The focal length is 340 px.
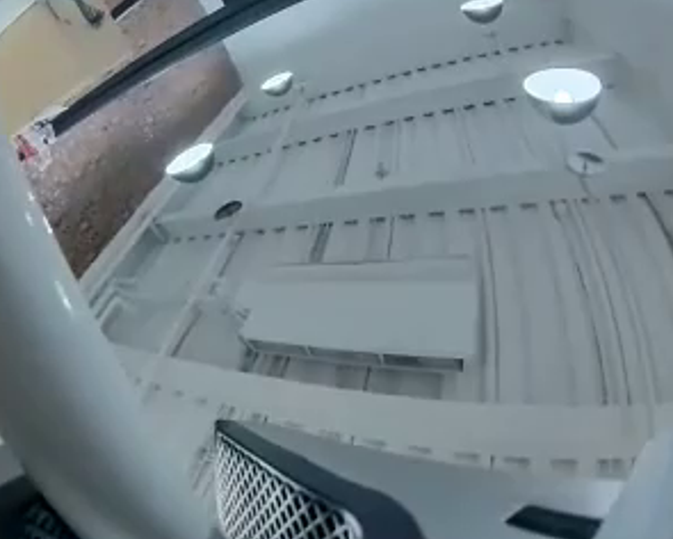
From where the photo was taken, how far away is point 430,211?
3218 mm

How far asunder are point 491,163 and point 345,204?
1.455 meters

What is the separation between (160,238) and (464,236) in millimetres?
4090

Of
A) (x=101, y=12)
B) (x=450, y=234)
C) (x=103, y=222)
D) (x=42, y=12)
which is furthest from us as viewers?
(x=103, y=222)

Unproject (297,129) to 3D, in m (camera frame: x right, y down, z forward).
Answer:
(-0.499, -2.159, 5.167)

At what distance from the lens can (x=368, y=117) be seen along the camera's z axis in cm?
474.5

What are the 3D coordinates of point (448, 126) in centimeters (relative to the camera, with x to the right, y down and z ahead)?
(137.4, -159.8, 407.1)

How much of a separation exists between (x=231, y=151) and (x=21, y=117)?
5828mm

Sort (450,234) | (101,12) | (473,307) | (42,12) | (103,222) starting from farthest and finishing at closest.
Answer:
(103,222)
(450,234)
(473,307)
(101,12)
(42,12)

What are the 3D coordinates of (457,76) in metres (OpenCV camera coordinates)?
(1.899, -2.653, 4.827)

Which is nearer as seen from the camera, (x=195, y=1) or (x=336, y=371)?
(x=336, y=371)

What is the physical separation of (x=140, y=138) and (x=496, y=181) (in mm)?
4634

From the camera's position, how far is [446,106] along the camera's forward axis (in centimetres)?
431.3

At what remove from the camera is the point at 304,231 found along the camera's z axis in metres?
3.704

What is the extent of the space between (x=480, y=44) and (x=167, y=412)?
6190 millimetres

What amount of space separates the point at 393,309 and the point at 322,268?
73.5 centimetres

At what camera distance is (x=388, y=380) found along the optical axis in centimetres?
229.7

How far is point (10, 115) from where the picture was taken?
0.379 meters

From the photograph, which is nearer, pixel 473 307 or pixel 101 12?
pixel 101 12

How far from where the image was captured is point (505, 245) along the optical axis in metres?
2.693

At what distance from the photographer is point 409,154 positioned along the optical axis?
401.5 centimetres

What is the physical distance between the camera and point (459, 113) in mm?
4186

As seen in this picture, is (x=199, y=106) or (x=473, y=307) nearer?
(x=473, y=307)
